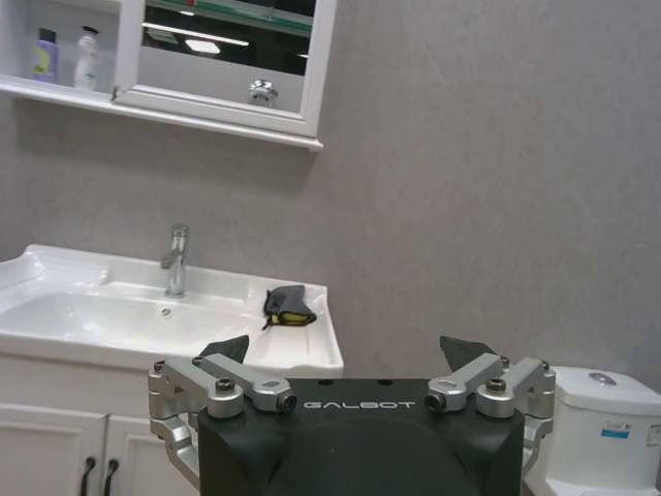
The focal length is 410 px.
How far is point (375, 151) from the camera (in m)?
1.10
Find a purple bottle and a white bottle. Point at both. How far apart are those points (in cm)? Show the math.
Purple bottle: pixel (44, 71), depth ≈ 93.1 cm
White bottle: pixel (88, 47), depth ≈ 93.9 cm
Difference in the image plane ≈ 11.4 cm
Depth difference = 93.9 - 93.1 = 0.8 cm
Total distance = √(difference in the image plane² + depth difference²) = √(11.4² + 0.8²) = 11.4 cm
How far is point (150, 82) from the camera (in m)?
0.96
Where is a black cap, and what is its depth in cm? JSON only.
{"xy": [46, 35], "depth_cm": 92.8}
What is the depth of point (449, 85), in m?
1.09
